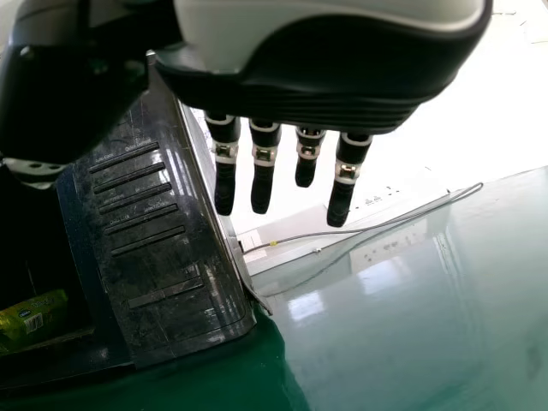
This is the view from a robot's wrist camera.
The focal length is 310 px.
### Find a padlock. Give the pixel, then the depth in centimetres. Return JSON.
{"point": null, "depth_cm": null}

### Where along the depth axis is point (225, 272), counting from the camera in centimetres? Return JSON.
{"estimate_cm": 23.5}

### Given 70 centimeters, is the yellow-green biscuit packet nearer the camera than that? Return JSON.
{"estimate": true}

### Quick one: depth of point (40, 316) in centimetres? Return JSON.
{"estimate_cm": 29.7}

